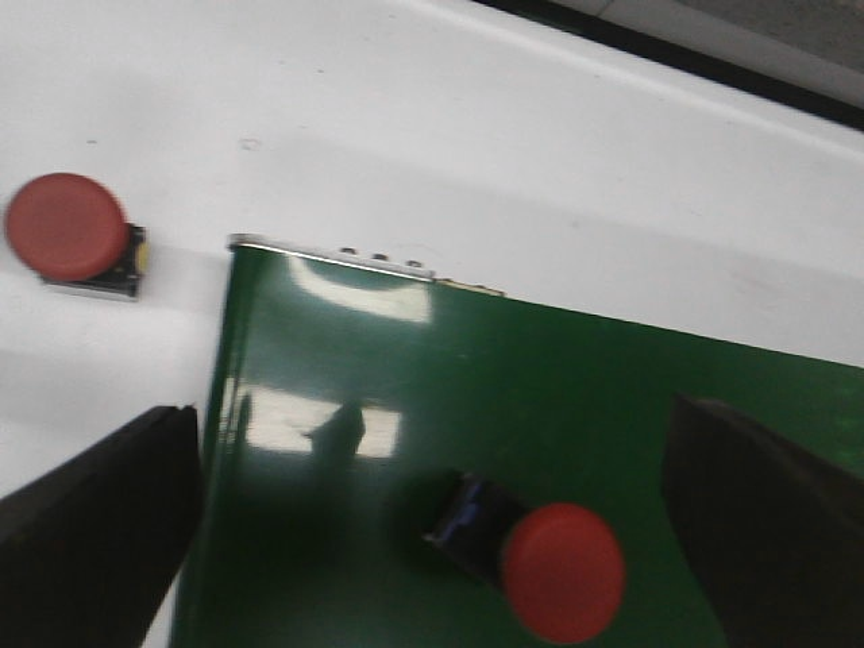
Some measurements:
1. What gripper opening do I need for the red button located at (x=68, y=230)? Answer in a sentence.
That'd be about 39 mm.
